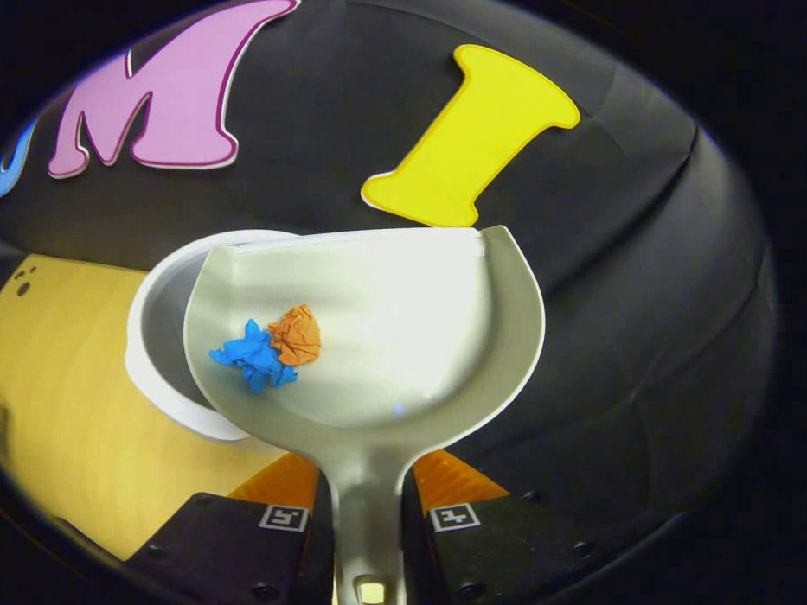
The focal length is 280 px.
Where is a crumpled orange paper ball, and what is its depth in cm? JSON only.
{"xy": [297, 336], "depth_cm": 15.9}
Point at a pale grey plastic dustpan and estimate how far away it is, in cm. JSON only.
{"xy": [415, 346], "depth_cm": 15.5}
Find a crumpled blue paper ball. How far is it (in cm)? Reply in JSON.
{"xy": [249, 356], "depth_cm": 15.1}
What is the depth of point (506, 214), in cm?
28.0
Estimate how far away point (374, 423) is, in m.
0.135
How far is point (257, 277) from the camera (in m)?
0.181
